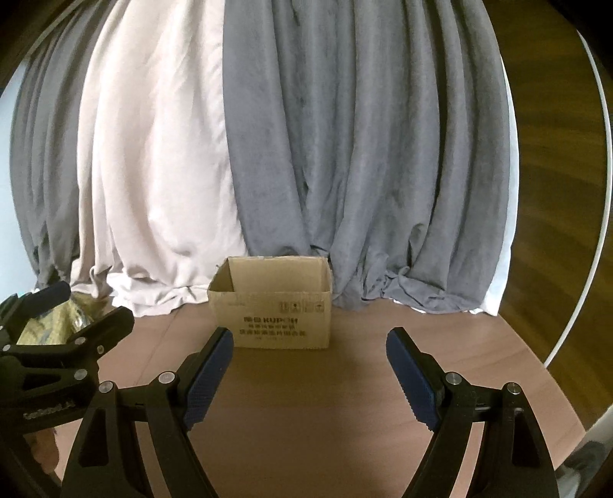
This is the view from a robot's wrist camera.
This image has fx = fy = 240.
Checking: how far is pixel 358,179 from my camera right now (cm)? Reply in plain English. Pixel 358,179 lies at roughly 42.6 cm from the camera.
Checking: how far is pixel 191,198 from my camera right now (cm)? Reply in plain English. Pixel 191,198 lies at roughly 45.0 cm from the camera.
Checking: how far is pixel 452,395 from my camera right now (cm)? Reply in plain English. Pixel 452,395 lies at roughly 6.1 cm from the camera.
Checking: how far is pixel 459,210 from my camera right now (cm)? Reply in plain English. Pixel 459,210 lies at roughly 45.9 cm from the camera.
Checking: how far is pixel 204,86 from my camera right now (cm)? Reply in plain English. Pixel 204,86 lies at roughly 37.6 cm from the camera.
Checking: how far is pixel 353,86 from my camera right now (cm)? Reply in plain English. Pixel 353,86 lies at roughly 36.8 cm from the camera.
